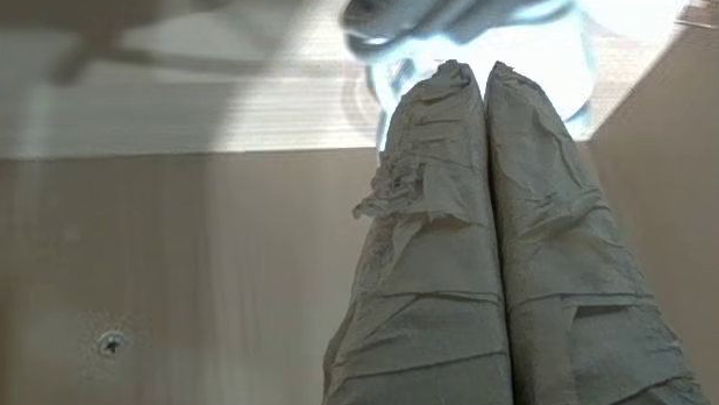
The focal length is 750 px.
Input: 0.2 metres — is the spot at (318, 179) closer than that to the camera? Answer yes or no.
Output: no
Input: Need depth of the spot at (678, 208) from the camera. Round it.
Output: approximately 0.26 metres
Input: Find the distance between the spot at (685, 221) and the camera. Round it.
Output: approximately 0.26 metres
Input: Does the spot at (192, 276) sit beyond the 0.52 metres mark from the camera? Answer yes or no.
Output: no
